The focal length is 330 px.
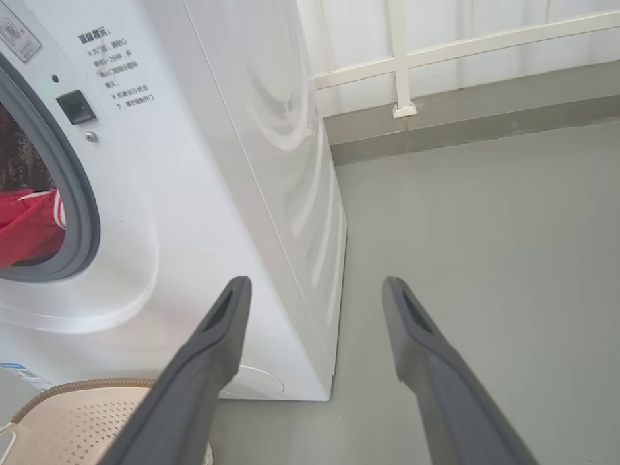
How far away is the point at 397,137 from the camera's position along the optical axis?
0.874 metres

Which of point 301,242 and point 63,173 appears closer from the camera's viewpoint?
point 63,173

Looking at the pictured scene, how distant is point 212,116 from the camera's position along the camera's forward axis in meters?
0.230

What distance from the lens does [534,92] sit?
0.854 m

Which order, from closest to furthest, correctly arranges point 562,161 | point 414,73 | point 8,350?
point 8,350 < point 562,161 < point 414,73

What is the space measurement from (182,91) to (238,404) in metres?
0.445

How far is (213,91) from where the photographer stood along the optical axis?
23.5 centimetres

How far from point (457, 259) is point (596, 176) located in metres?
0.367

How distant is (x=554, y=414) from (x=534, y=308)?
154 millimetres

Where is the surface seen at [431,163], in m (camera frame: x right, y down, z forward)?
(0.316, -0.177, 0.853)

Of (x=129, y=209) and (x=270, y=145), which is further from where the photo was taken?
(x=270, y=145)

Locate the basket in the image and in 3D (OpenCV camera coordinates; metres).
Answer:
[69,428], at (-0.352, 0.288, 0.470)

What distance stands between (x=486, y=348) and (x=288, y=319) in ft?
1.003

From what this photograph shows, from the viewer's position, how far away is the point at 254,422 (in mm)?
464

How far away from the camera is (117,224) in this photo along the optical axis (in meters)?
0.302

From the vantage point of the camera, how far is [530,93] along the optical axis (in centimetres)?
85.4

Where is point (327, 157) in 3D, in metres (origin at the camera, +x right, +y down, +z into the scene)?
(0.034, -0.137, 0.607)

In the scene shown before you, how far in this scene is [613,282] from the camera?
1.576 ft
